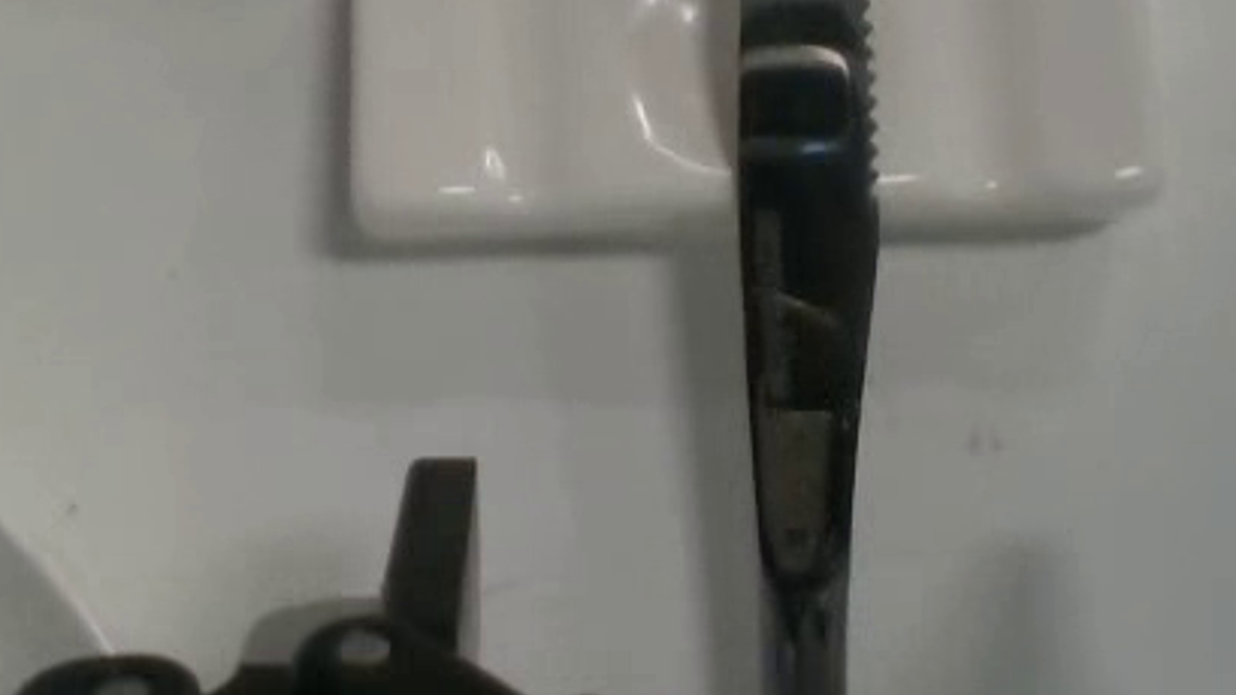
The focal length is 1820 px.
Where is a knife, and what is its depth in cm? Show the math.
Position in the image: (808, 131)
Edges: (738, 222), (877, 222)
Size in pixels = 877 - 738 = 139 px
Actual size ≈ 1.8 cm
Distance from the camera = focal length · actual size / size in pixels = 1820 · 1.8 / 139 = 23.6 cm
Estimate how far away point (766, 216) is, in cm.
23.3
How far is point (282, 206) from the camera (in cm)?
24.8
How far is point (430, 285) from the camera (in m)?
0.247
